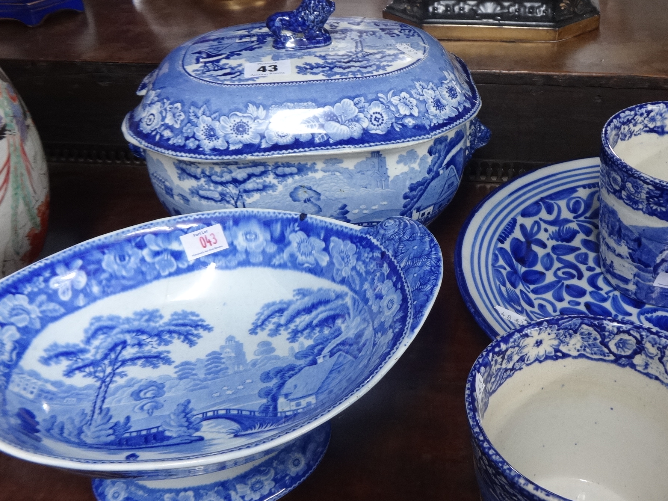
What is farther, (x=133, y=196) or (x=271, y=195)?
(x=133, y=196)

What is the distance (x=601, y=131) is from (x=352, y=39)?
0.75 feet

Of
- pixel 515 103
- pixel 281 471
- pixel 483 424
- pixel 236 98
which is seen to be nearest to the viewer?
pixel 483 424

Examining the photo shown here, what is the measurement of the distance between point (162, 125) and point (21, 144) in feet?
0.35

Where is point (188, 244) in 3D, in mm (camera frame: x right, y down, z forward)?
(-114, -5, 583)

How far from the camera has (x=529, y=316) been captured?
1.80ft

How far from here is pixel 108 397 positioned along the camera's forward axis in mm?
522

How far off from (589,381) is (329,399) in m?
0.16

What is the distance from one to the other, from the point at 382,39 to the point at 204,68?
0.15m

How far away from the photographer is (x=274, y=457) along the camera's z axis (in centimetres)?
46

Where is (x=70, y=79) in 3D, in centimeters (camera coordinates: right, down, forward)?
(-27, -18, 78)

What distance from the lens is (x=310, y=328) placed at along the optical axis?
1.79 ft

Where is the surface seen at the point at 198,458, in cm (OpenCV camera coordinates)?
(-7, 11, 37)

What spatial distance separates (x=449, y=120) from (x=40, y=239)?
1.14 ft

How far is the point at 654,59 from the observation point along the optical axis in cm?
69

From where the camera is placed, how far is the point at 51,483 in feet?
1.64

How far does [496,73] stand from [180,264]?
35 cm

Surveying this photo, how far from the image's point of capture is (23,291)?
536mm

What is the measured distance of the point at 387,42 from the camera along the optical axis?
0.60 metres

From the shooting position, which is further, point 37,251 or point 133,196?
point 133,196

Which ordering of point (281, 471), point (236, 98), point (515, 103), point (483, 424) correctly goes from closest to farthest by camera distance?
1. point (483, 424)
2. point (281, 471)
3. point (236, 98)
4. point (515, 103)

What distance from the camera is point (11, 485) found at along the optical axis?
50 cm

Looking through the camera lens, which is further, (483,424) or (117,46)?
(117,46)
